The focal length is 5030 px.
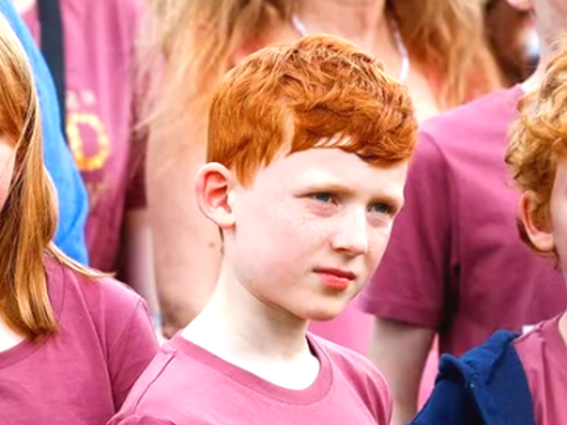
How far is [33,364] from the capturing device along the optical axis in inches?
320

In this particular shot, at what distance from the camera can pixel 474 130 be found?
9641mm

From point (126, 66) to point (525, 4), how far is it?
2.01 meters

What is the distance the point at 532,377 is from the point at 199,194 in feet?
2.32

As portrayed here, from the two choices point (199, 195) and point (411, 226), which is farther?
point (411, 226)

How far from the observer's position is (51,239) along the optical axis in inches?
336

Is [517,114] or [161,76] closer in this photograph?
[517,114]

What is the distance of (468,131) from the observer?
380 inches

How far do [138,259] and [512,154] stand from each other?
11.2 feet

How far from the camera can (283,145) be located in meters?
7.88

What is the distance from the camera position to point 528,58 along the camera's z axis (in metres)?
13.5

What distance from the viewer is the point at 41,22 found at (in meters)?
11.8

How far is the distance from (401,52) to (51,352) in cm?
316

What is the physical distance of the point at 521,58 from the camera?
1352 cm

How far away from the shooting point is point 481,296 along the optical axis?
954 centimetres

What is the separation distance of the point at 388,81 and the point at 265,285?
0.46 m

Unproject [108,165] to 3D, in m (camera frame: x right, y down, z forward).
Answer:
(-0.40, -0.11, 11.57)

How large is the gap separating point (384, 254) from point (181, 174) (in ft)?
4.35

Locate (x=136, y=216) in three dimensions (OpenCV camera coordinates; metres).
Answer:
(-0.35, 0.01, 11.96)

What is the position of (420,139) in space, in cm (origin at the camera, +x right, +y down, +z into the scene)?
(26, -14, 964)
